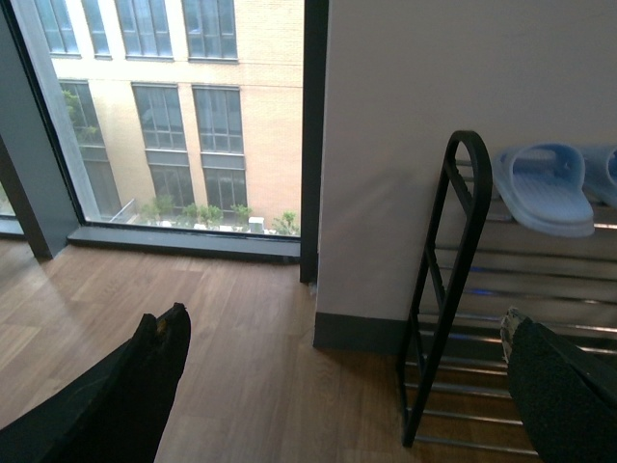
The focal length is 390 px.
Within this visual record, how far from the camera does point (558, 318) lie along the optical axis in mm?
636

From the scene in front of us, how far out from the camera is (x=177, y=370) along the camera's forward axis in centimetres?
9.1

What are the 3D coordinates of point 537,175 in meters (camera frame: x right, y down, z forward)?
(0.284, -0.076, 0.472)

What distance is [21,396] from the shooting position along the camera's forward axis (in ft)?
2.553

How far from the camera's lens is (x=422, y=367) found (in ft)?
1.900

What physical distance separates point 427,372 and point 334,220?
254 millimetres

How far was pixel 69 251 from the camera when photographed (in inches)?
46.15

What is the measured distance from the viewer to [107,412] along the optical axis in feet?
0.216

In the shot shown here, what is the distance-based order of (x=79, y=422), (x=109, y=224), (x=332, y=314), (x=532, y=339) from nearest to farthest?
(x=79, y=422) < (x=532, y=339) < (x=332, y=314) < (x=109, y=224)

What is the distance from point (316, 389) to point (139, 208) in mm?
755

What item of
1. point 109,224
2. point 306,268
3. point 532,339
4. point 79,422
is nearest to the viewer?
point 79,422

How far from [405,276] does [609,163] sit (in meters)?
0.302

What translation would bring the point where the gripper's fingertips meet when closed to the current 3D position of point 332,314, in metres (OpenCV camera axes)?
(0.033, 0.113, 0.564)

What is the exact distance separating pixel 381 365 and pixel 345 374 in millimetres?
74

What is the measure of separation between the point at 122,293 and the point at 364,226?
74.9cm

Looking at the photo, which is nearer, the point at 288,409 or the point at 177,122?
the point at 288,409

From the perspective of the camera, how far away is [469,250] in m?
0.399

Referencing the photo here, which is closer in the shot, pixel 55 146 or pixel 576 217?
pixel 576 217

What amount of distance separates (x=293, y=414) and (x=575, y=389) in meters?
0.684

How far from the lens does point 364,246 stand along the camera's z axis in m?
0.602

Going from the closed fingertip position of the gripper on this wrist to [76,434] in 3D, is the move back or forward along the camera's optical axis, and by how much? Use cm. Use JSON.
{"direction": "back", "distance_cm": 4.2}

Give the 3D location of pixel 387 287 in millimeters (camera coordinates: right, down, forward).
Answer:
(131, 84, 637)

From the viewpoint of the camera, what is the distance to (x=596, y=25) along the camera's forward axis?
405mm

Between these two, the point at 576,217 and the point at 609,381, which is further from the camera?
the point at 576,217

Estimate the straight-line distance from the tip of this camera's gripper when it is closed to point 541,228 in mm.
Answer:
399

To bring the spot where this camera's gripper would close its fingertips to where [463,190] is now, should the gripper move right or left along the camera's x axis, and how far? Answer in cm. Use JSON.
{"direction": "right", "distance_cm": 16.1}

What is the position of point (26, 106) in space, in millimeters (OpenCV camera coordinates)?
(-711, -330, 963)
